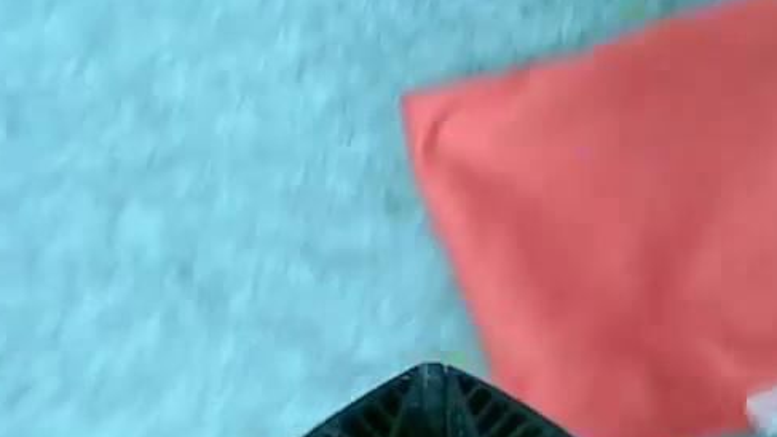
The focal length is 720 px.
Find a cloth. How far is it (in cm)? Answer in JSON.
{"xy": [688, 211], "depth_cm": 26.0}
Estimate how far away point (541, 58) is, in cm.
25.8
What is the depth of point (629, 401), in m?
0.263
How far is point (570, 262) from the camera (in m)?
0.259
